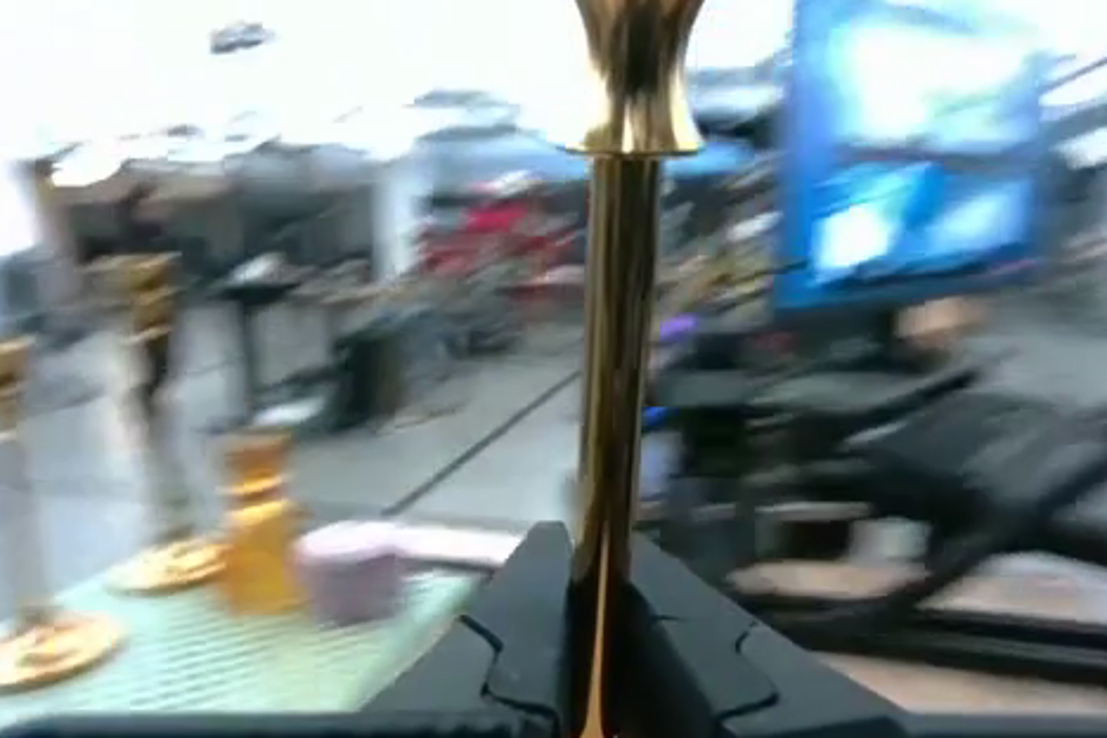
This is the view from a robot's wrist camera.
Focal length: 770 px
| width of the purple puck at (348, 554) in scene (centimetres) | 5.1 |
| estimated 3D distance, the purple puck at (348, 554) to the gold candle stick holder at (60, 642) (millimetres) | 149 |
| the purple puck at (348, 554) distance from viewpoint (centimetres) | 39.5 |
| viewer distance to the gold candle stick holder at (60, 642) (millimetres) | 381 |
